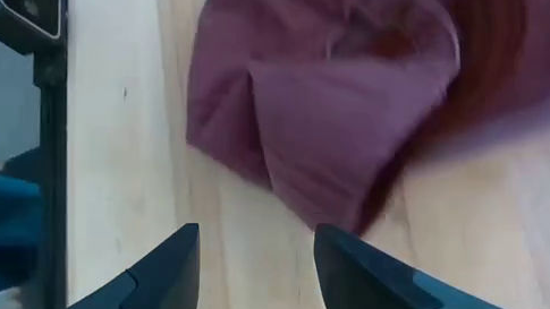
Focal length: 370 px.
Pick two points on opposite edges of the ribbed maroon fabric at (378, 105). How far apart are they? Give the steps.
True span: about 15.4 cm
Endpoints: (188, 105), (525, 105)
Span in the image = 525 - 188 = 337 px
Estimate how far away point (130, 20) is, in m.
0.234
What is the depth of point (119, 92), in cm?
22.6
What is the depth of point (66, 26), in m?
0.244
